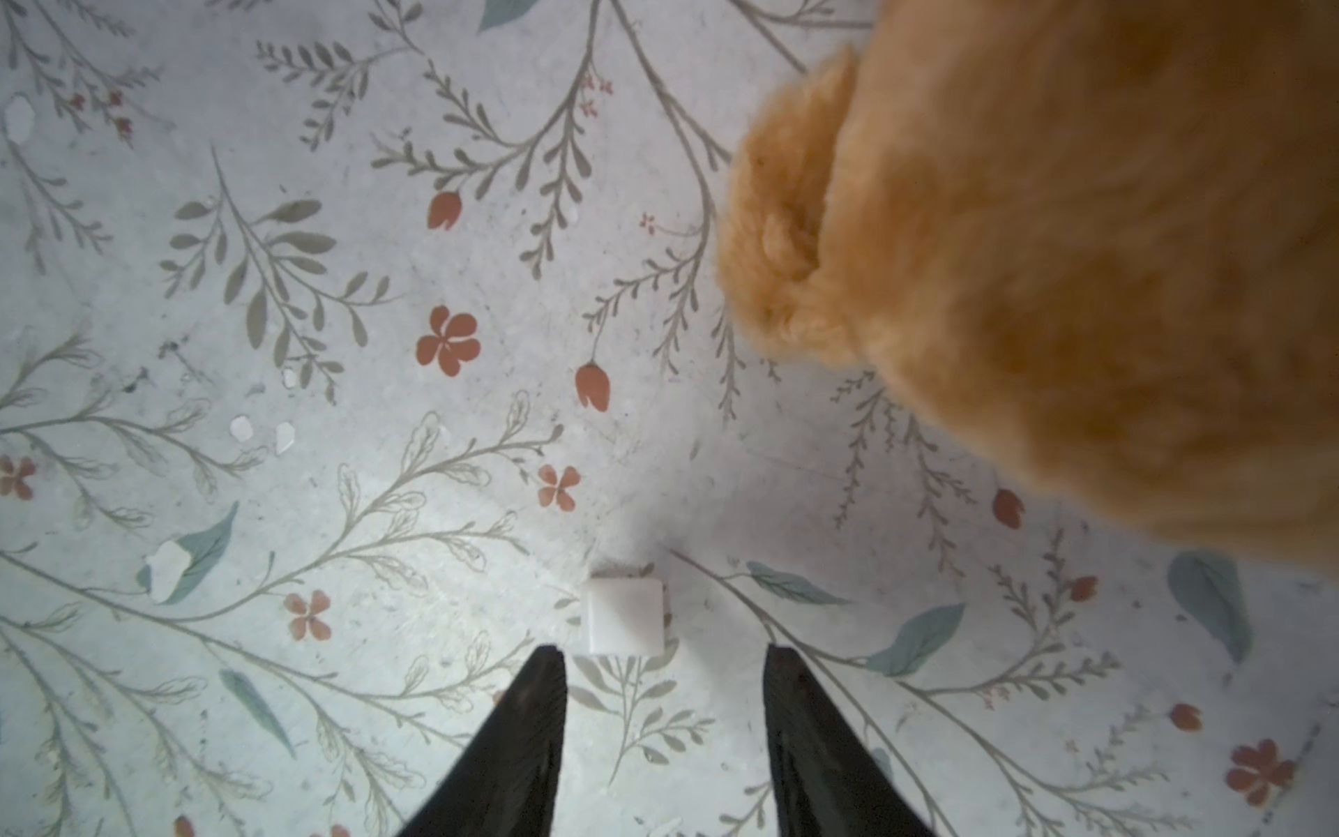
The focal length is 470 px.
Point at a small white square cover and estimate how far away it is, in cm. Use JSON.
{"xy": [625, 615], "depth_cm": 12.3}
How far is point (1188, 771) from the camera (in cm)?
12.3
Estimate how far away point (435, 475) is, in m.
0.124
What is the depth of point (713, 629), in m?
0.124
